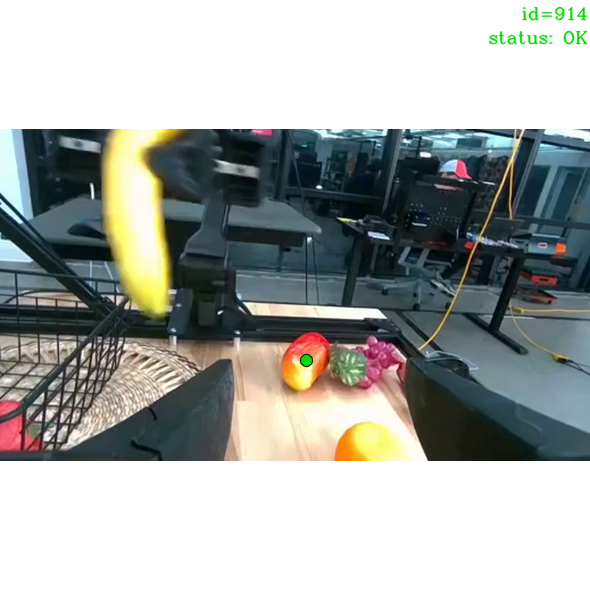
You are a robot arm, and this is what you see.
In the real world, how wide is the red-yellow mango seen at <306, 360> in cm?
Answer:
Close to 6.2cm.
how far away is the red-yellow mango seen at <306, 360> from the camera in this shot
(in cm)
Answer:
53.5cm, roughly.
